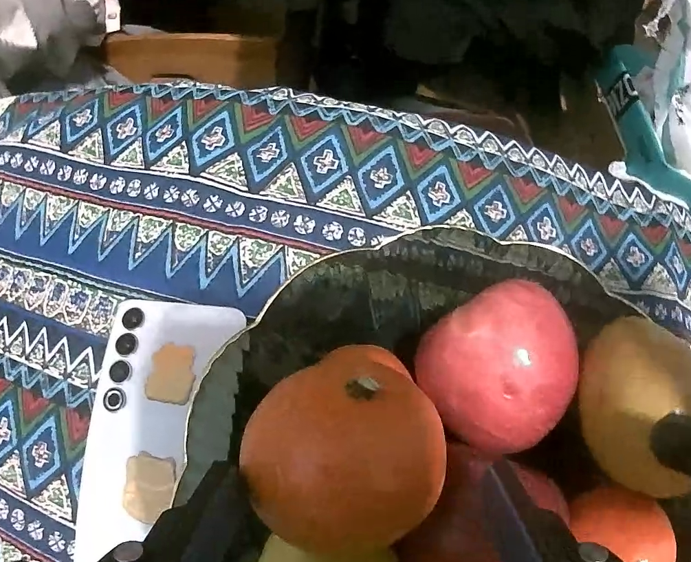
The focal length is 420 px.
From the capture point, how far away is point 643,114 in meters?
0.363

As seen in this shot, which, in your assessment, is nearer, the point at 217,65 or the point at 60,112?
the point at 60,112

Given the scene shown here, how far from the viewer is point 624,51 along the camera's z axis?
41.3 centimetres

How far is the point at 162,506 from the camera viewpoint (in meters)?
0.158

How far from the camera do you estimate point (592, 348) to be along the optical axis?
5.91 inches

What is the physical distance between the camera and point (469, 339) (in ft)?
0.499

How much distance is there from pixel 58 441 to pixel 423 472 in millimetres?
187

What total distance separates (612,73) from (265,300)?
507 mm

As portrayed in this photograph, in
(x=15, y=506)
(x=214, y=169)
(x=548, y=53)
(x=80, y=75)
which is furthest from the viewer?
(x=80, y=75)

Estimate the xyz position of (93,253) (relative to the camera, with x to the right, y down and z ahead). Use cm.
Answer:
(-14.8, -2.2, 21.9)

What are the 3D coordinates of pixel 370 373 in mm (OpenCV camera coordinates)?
(7, 26, 119)

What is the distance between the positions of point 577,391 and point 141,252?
0.232 m

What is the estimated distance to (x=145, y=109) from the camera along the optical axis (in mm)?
251

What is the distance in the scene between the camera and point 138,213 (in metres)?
0.231

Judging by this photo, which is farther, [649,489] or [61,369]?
[61,369]

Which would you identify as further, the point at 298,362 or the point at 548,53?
the point at 548,53

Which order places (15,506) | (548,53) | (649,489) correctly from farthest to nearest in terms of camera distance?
1. (548,53)
2. (15,506)
3. (649,489)

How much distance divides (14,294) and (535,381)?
0.282m

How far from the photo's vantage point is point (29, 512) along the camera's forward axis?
0.149m

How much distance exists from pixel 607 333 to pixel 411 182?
0.143 m

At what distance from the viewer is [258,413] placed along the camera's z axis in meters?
0.114

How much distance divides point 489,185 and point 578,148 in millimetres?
334

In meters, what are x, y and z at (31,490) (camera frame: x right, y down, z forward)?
(-0.168, 0.100, 0.155)
